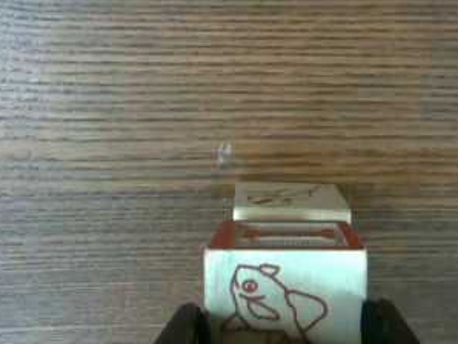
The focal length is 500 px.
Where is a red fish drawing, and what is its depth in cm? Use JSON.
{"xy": [278, 312], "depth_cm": 9.1}
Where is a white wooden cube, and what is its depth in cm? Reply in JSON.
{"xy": [286, 267], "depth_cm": 9.1}
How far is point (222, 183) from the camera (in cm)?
15.6
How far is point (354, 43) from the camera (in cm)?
15.1
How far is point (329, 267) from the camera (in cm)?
9.1
